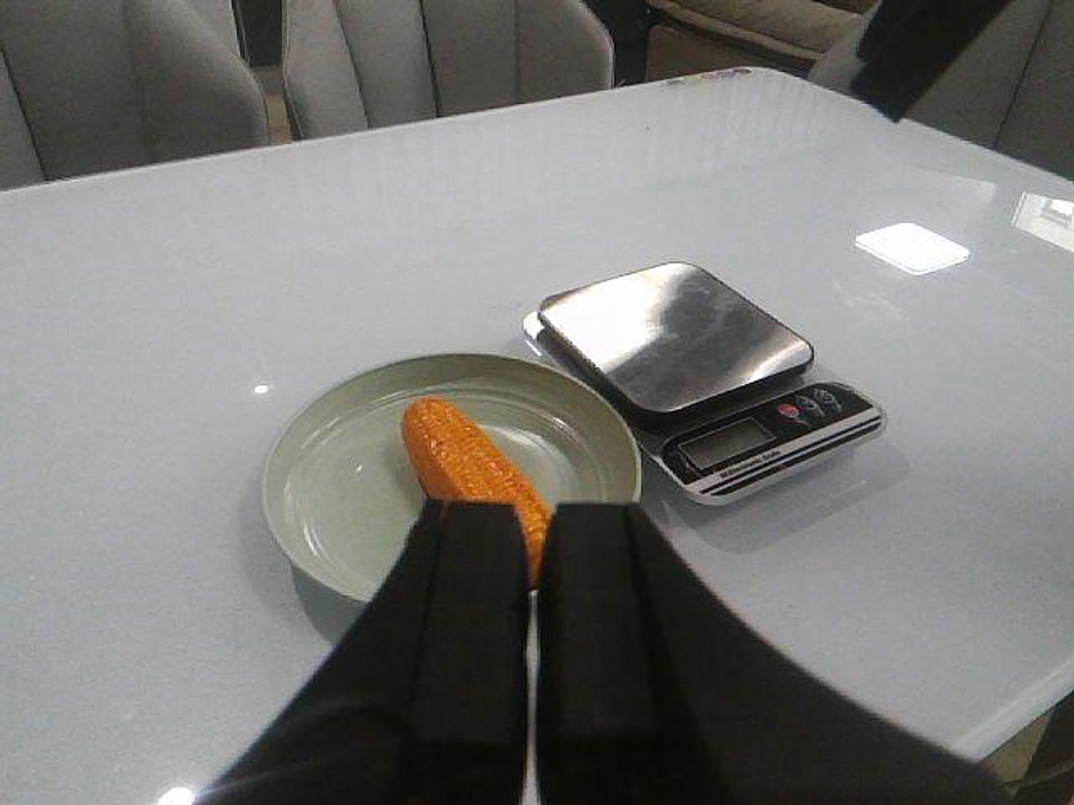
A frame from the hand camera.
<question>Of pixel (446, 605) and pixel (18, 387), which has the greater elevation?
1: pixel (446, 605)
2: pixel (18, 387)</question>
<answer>1</answer>
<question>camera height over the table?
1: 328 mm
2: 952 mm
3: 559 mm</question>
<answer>1</answer>
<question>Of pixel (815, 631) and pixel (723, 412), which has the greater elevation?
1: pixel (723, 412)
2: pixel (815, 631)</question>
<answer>1</answer>
